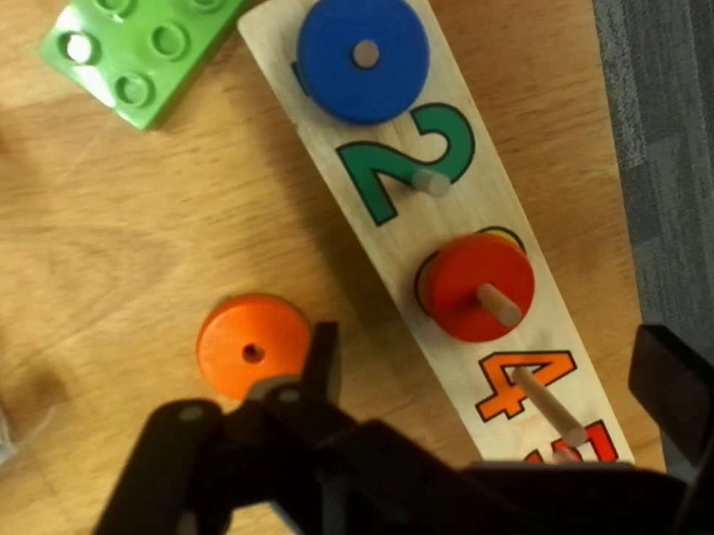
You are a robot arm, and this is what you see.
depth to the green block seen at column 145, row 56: 6 inches.
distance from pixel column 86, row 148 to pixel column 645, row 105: 46 inches.
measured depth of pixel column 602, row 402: 8 inches.
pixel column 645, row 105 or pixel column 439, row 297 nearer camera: Pixel column 439, row 297.
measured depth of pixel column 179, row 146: 7 inches.
